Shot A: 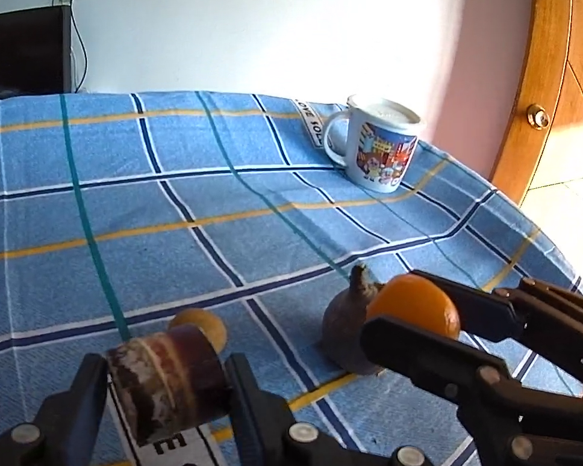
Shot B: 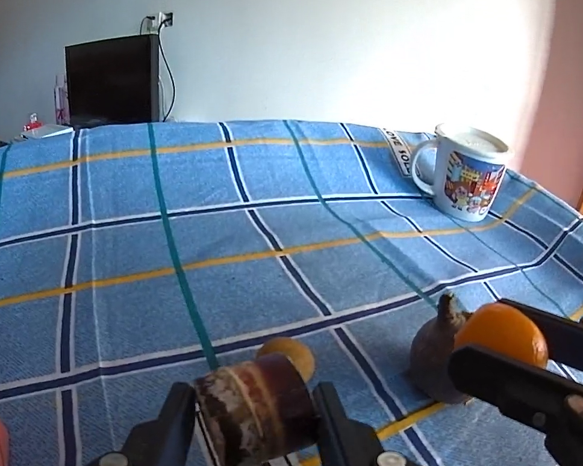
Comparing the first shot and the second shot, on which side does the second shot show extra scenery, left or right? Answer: left
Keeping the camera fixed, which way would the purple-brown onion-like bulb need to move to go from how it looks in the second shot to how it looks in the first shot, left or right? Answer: left
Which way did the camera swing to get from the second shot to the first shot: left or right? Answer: right
